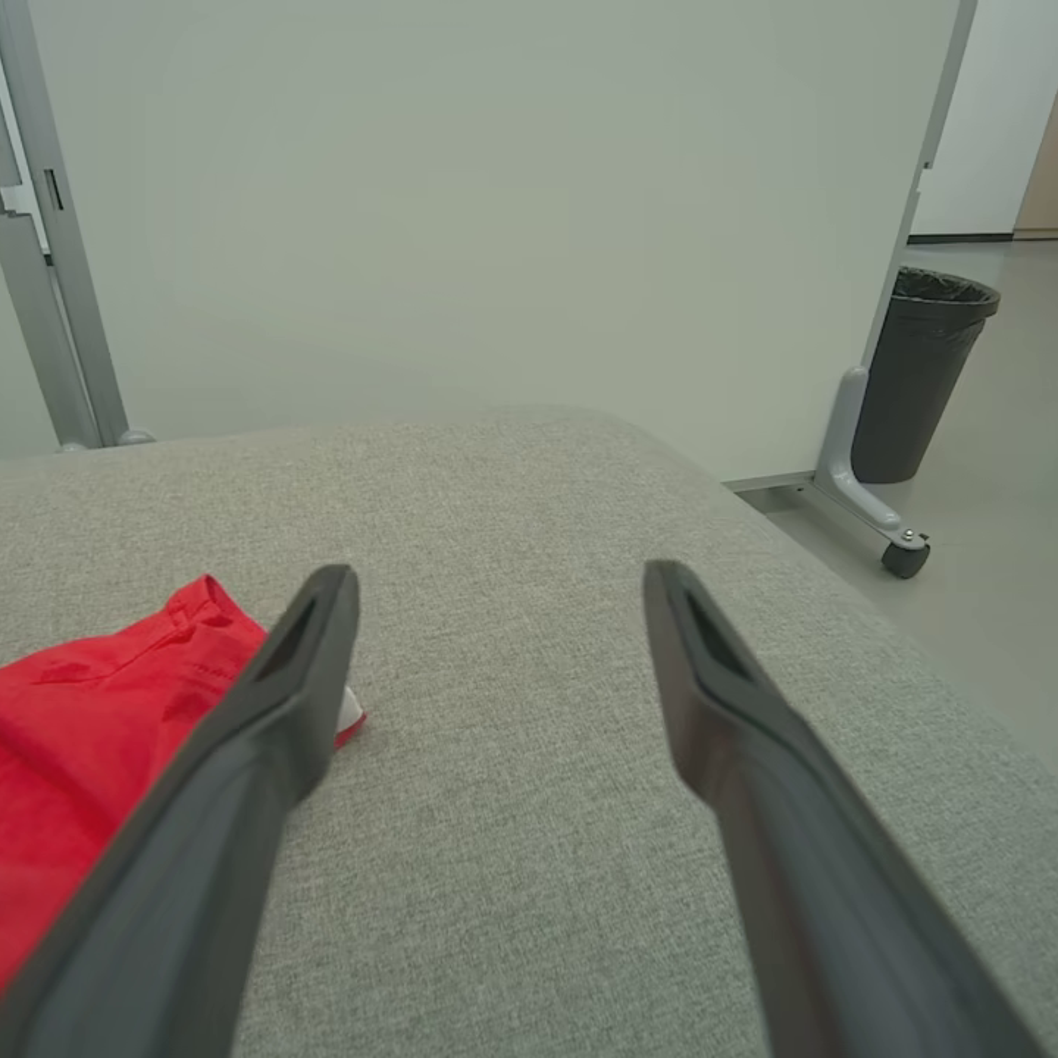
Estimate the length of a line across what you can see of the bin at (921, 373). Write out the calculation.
Physical size ≈ 34.4 cm
Edge pixels: (889, 482), (951, 277)
Size in pixels = √((951 - 889)² + (482 - 277)²) = 214 px
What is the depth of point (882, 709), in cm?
27.8
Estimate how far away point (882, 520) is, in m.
1.012
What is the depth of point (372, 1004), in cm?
18.5
